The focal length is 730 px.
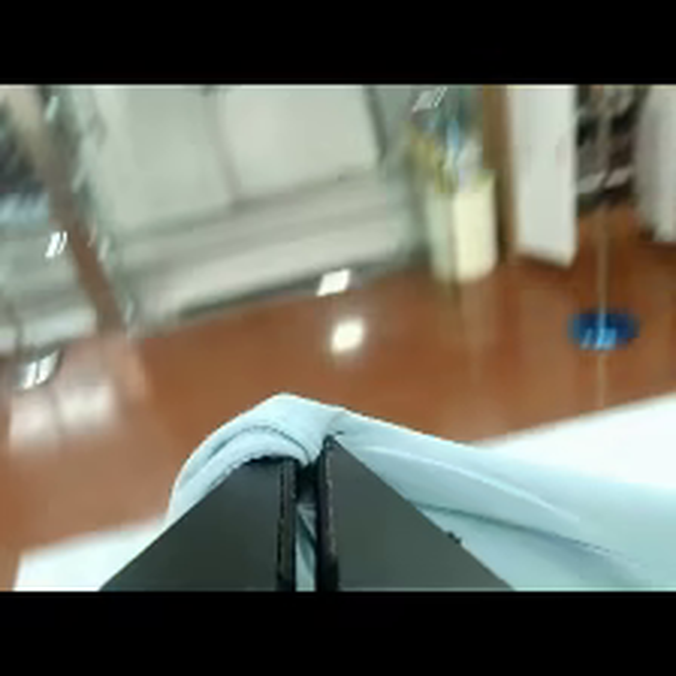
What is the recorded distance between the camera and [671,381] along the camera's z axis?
1074 mm

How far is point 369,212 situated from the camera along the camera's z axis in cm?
157.9

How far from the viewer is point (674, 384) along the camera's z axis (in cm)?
106.6

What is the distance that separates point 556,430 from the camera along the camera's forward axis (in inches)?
40.86

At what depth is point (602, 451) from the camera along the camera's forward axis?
98.8 cm

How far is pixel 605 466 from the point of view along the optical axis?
96.4 cm

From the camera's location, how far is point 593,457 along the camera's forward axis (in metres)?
0.98

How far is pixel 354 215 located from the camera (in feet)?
5.17
